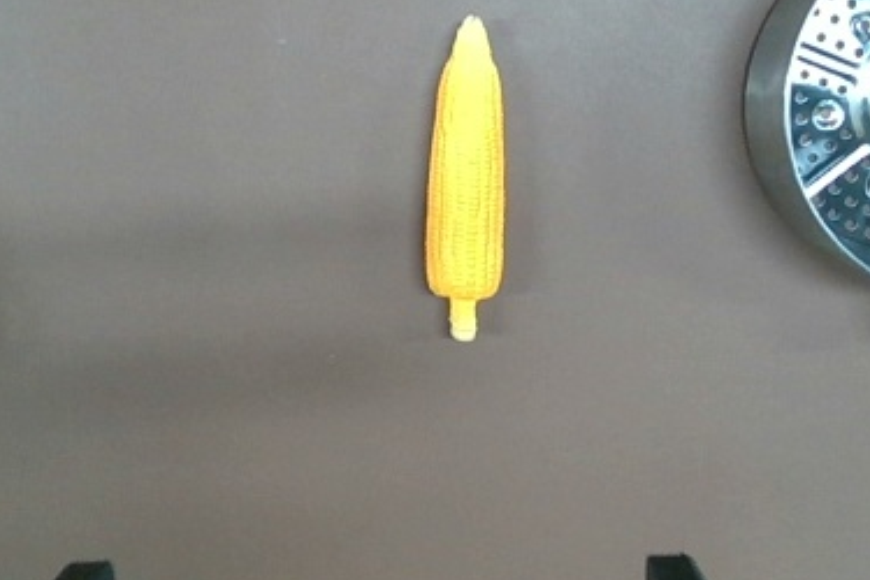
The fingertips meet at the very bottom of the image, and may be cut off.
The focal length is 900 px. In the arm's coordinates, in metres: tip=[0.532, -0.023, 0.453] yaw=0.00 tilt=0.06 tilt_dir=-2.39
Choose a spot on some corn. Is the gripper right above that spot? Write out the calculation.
Corn: at (467, 161)
Going straight down, the gripper lands at: (451, 235)
Error right in the picture ≈ 0.011 m
Error up in the picture ≈ 0.047 m
Picture right, in the arm's axes = (cos(yaw), sin(yaw)) = (cos(0.00), sin(0.00)) = (1.000, 0.000)
Picture up, in the arm's axes = (-sin(yaw), cos(yaw)) = (0.000, 1.000)
Move = error right × picture right + error up × picture up = 0.011 × (1.000, 0.000) + 0.047 × (0.000, 1.000) = (0.011, 0.047) m
New position = tip + move = (0.532, -0.023) + (0.011, 0.047) = (0.543, 0.024) m
Length of the move = √(0.011² + 0.047²) = 0.048 m
Lined up (within 0.02 m)? 0.048 ≥ 0.02, so no
